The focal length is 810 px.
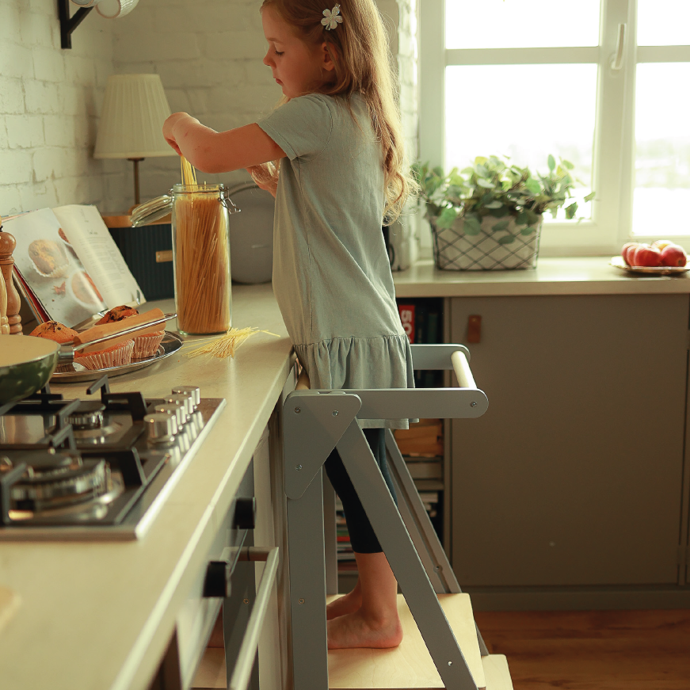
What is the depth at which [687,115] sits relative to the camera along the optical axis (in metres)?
2.66

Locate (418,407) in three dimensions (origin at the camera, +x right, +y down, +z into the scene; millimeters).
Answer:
(109, 93, 1197)

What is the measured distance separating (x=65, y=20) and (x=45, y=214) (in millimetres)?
580

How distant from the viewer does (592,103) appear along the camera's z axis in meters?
2.64

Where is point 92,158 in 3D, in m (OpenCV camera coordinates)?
(-0.68, -0.50, 2.16)

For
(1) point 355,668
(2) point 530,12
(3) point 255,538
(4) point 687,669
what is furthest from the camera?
(2) point 530,12

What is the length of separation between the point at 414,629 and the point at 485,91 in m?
1.80

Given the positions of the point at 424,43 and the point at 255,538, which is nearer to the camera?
the point at 255,538

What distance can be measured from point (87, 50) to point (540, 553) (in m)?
1.86

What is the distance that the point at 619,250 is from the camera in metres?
2.71

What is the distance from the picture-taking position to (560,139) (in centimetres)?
267

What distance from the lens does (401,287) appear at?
216cm

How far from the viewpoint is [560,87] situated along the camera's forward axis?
264cm

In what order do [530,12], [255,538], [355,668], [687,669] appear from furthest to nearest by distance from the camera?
[530,12] > [687,669] > [355,668] > [255,538]

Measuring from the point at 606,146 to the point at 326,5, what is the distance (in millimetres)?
1609

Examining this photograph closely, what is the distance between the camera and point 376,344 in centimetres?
134

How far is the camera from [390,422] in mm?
1454

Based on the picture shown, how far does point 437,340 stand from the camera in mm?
2254

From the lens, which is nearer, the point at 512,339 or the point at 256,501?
the point at 256,501

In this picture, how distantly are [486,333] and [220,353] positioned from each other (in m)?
1.09

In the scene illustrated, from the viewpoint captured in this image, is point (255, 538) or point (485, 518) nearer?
point (255, 538)

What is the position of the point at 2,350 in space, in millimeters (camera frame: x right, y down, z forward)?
(-388, 6, 911)

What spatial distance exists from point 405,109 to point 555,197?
1.72 ft
